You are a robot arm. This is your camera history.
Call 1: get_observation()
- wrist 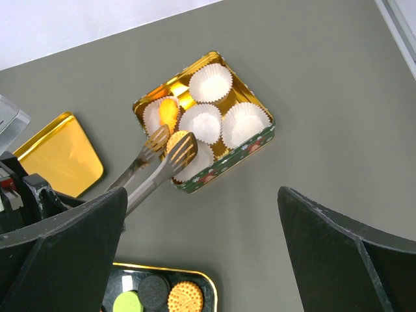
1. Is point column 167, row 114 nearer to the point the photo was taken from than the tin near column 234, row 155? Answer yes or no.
no
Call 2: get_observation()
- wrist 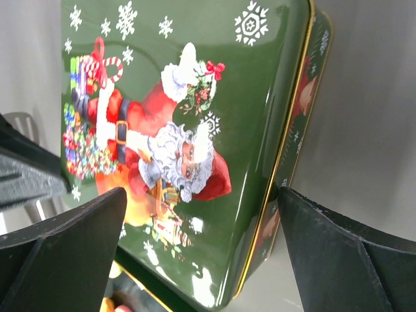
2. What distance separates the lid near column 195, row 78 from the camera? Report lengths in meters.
The lid near column 195, row 78 is at a depth of 0.118m.
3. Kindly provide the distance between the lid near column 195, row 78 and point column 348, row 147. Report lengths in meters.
A straight line from the lid near column 195, row 78 to point column 348, row 147 would be 0.090m long.
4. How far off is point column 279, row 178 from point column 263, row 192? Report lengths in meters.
The 3D distance between point column 263, row 192 and point column 279, row 178 comes to 0.018m.
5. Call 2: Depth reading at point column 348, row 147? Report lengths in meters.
The z-distance from the camera to point column 348, row 147 is 0.137m.
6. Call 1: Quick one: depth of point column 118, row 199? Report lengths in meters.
Point column 118, row 199 has a depth from the camera of 0.135m.
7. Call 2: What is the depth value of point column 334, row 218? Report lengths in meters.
The z-distance from the camera to point column 334, row 218 is 0.095m.
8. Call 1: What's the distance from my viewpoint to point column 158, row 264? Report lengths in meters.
The distance from the camera to point column 158, row 264 comes out to 0.374m.
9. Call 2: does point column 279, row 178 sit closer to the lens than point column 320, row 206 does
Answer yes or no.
no
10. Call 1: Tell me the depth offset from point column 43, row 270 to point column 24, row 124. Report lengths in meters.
Seen from the camera, point column 24, row 124 lies further off than point column 43, row 270 by about 0.100m.
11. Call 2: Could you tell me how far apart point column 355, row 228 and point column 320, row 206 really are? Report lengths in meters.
Going straight from point column 355, row 228 to point column 320, row 206 covers 0.023m.
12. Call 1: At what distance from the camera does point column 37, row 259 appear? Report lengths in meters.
The distance from the camera to point column 37, row 259 is 0.071m.
